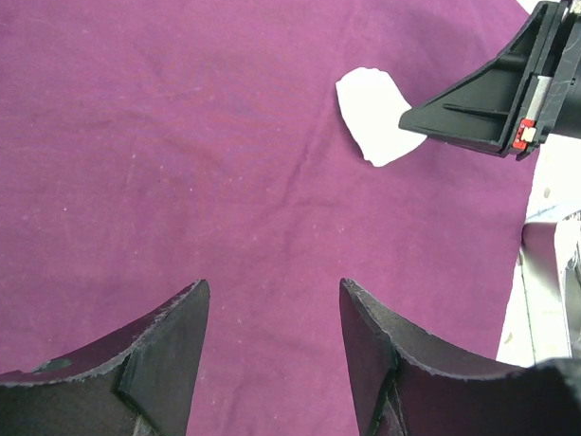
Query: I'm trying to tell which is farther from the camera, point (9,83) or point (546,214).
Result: point (546,214)
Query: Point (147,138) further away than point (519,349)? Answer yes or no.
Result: no
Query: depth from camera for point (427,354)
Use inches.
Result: 3.0 in
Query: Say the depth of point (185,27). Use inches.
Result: 9.9 in
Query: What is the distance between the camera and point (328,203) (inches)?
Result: 12.0 in
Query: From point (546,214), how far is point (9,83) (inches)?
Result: 20.7 in
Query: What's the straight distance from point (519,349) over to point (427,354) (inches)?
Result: 18.1 in
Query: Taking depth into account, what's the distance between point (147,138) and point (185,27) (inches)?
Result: 3.2 in
